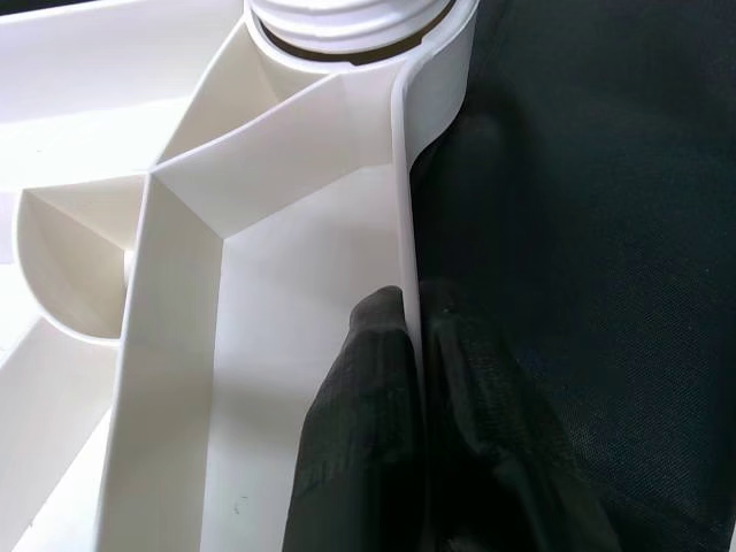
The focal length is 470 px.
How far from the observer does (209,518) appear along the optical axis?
12.0cm

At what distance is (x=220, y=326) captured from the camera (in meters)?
0.144

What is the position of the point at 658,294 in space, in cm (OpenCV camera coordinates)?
(8.0, 0.6, 13.0)

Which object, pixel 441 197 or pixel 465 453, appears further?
pixel 441 197

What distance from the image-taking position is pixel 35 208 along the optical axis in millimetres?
145

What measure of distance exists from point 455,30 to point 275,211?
0.076 m

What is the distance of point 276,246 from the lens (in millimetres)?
150

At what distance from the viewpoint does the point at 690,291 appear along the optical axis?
128 mm

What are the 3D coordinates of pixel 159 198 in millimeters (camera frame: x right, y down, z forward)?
(-61, -22, 136)

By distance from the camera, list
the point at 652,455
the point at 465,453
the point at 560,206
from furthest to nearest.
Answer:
the point at 560,206, the point at 652,455, the point at 465,453

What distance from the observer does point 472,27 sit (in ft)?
0.411

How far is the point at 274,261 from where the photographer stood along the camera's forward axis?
0.486 feet

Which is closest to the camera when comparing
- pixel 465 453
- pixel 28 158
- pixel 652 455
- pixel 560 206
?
pixel 465 453

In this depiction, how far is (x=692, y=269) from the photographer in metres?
0.130

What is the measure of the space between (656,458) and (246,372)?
0.109m

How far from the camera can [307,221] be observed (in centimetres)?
15.1

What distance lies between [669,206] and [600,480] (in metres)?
0.081

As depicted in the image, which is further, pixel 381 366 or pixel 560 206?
pixel 560 206

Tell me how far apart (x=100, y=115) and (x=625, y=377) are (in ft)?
0.718

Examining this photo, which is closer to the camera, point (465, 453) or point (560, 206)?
point (465, 453)

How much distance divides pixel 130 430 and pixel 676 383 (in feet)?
0.443

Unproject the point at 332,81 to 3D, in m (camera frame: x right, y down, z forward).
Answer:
(-0.009, -0.049, 0.118)

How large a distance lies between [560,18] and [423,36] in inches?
3.41
